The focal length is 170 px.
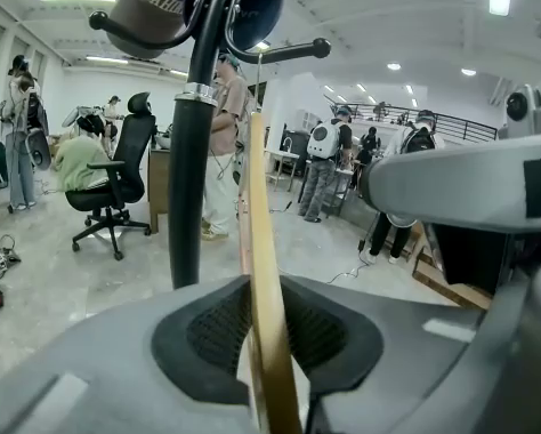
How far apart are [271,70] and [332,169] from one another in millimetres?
3442

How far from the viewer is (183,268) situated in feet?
0.863

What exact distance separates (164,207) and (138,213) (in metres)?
0.526

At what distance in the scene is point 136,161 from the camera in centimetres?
105.5

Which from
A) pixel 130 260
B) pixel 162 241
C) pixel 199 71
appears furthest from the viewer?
pixel 162 241

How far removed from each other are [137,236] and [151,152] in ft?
2.513

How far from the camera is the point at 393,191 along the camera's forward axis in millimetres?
68

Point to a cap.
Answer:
(158,1)

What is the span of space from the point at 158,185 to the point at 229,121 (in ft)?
2.642

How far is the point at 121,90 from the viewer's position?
3.196 meters

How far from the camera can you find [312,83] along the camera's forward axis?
3785 mm

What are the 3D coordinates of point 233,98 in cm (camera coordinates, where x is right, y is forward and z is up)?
(-25.8, 101.1, 81.5)

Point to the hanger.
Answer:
[261, 235]

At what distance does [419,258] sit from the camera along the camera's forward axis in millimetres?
1896

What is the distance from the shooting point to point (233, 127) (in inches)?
45.47

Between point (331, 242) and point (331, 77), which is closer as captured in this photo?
point (331, 242)

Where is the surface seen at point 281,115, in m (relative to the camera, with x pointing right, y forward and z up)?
(0.286, 3.888, 2.543)

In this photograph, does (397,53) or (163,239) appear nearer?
(163,239)

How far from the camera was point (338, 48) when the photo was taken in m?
2.114
